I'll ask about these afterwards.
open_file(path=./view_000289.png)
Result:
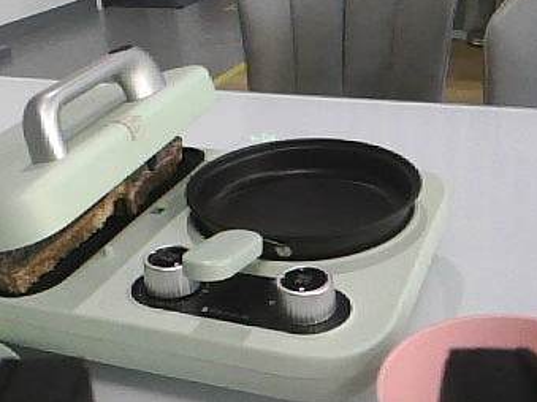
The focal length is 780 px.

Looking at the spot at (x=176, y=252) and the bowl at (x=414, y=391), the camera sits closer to the bowl at (x=414, y=391).
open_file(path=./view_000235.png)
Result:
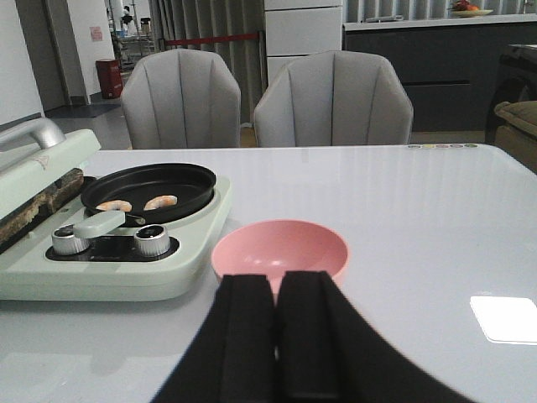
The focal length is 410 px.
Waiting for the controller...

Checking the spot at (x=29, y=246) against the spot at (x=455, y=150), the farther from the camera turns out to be the spot at (x=455, y=150).
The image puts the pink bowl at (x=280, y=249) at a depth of 43.2cm.
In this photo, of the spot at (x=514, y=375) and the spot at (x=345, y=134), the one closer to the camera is the spot at (x=514, y=375).
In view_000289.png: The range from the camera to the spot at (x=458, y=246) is 60.8cm.
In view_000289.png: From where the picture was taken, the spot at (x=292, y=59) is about 183.9cm away.
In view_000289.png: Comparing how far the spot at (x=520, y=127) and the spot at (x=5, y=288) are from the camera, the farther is the spot at (x=520, y=127).
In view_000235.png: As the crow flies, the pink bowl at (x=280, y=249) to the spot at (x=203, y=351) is 35.5cm.
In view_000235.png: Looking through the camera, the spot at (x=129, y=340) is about 38.0cm away.
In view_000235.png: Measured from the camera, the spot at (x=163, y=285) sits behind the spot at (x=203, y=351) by 30.4cm.
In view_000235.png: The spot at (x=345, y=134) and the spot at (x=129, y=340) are 107.3cm apart.
